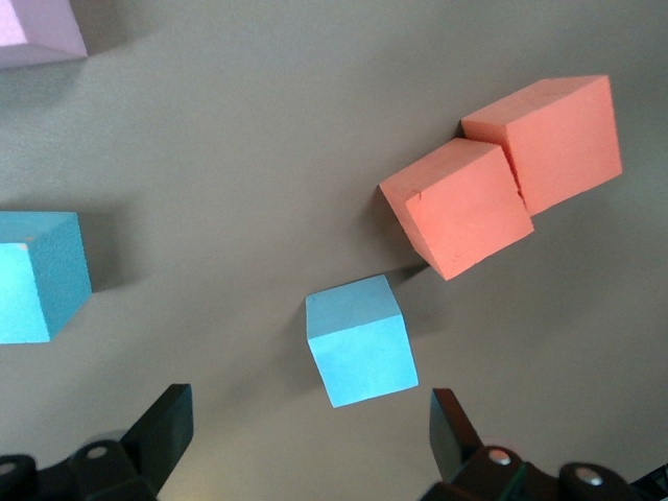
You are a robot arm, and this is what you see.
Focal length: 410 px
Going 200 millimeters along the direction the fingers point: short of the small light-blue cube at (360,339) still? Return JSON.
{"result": false}
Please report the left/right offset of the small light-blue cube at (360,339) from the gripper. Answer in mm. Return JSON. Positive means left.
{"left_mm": -25}
